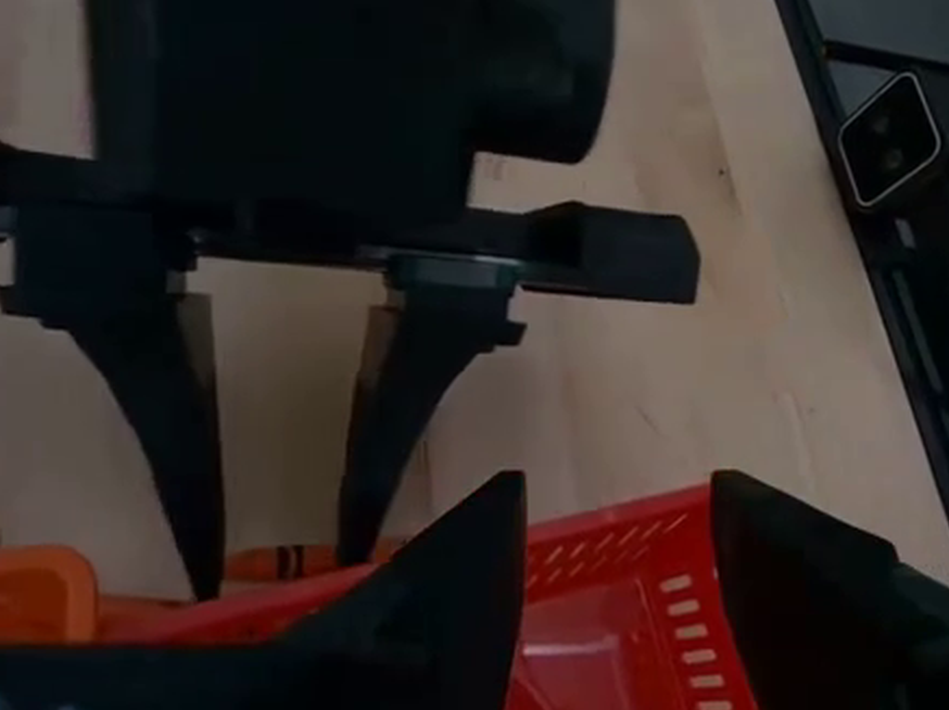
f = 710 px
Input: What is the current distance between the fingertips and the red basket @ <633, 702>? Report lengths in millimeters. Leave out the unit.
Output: 123
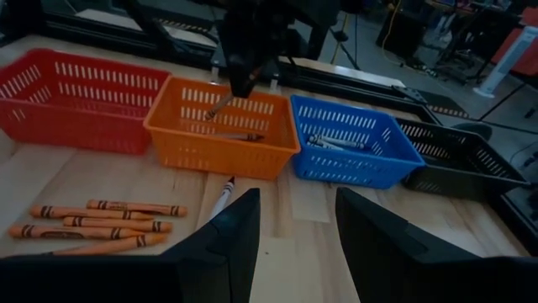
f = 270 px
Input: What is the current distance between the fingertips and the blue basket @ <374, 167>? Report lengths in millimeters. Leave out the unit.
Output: 228
